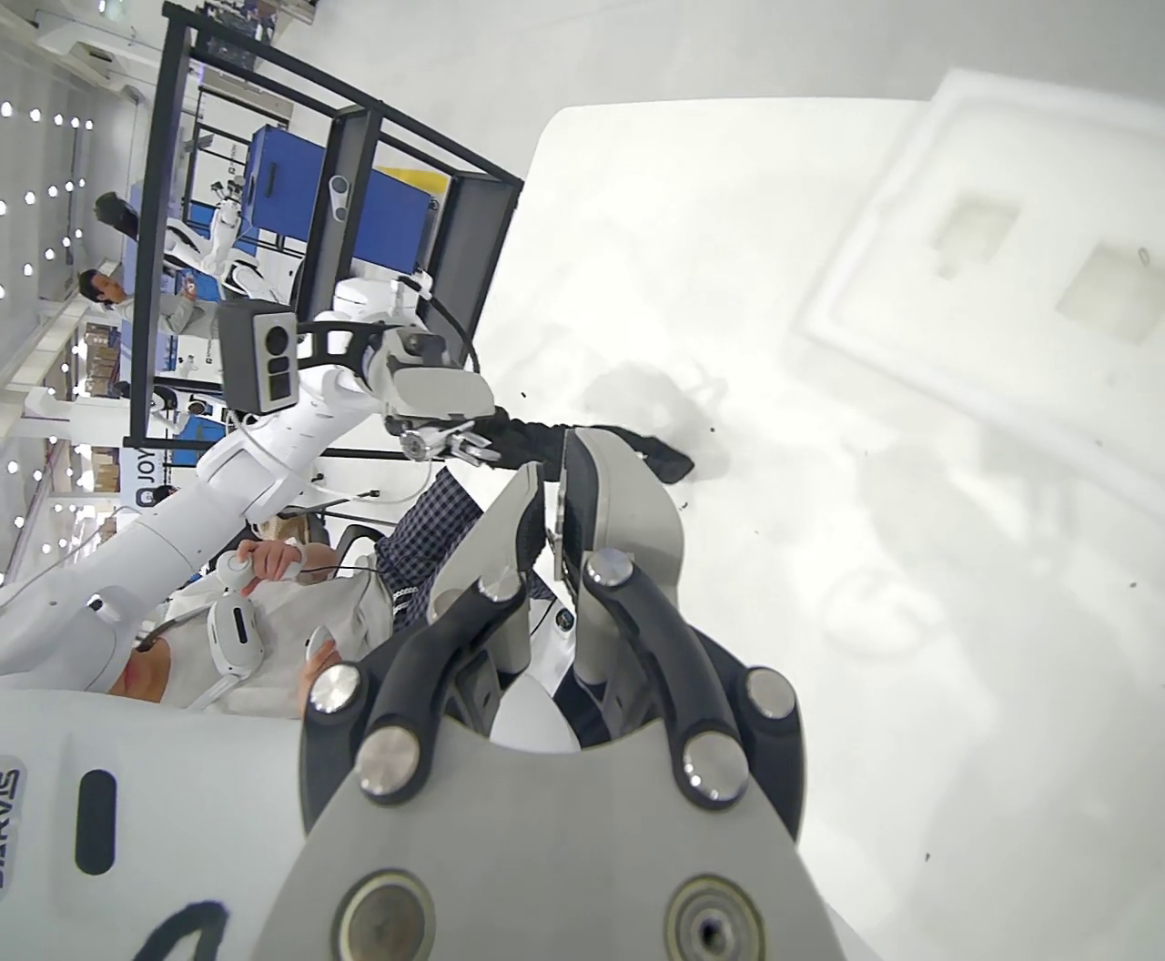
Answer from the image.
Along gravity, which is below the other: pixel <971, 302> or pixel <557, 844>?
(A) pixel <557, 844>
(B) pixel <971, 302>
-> (B)
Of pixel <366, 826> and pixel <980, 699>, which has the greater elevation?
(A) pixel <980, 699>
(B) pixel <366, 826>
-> (B)
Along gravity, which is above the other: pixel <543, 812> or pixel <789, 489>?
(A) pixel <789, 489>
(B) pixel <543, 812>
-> (B)
